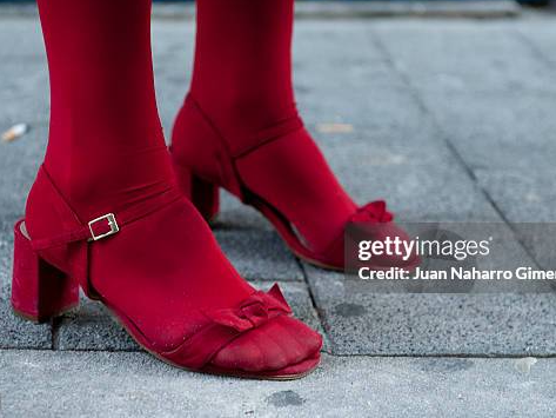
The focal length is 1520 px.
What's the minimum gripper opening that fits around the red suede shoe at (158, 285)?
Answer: That'd be about 3.8 inches.
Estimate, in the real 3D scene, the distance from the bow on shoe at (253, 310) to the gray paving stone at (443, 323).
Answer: Straight line: 6.5 inches.
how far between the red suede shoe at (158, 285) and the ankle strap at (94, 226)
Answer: About 2.3 inches apart.
